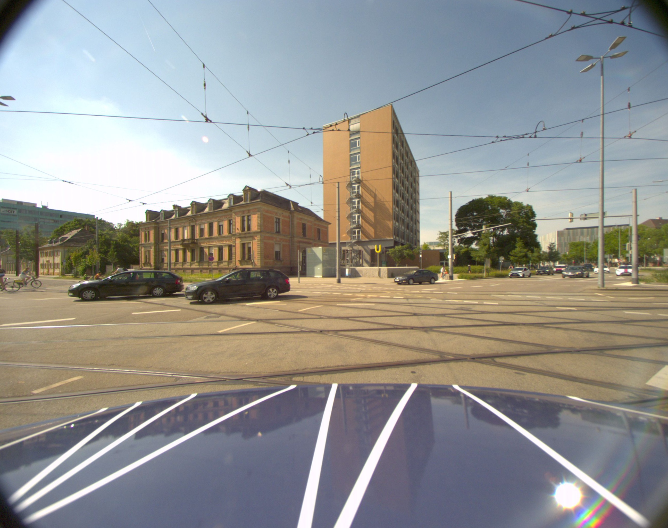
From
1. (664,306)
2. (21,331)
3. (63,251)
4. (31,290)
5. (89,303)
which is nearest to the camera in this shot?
(21,331)

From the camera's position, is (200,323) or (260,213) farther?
(260,213)

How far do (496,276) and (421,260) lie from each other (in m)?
21.0

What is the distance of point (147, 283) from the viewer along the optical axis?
39.3 ft

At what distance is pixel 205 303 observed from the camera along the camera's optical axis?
9.74 metres

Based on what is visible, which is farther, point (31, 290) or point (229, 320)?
point (31, 290)

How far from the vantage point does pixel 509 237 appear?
54.8 m

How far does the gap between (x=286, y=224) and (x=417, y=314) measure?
33.8 metres

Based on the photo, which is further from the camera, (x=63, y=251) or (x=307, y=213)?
(x=63, y=251)

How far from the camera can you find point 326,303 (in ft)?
35.0

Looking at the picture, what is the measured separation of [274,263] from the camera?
119 feet

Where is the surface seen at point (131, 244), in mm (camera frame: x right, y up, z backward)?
(-48918, 5301, -56240)

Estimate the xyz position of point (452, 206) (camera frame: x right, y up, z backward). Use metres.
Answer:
(14.39, 7.40, -28.70)

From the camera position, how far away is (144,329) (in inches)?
253

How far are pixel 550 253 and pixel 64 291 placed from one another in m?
77.6

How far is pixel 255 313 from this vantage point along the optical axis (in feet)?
27.3

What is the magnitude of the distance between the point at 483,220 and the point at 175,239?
70520 millimetres

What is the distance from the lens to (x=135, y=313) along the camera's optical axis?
28.3 feet

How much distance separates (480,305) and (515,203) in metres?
60.9

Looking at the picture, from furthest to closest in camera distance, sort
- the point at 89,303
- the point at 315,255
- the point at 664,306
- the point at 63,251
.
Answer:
the point at 63,251
the point at 315,255
the point at 89,303
the point at 664,306

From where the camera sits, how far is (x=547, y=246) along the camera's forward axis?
53.7 m

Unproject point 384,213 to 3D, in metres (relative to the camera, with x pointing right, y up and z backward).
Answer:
(11.23, 12.12, -53.67)

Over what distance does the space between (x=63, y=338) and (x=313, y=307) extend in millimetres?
6971
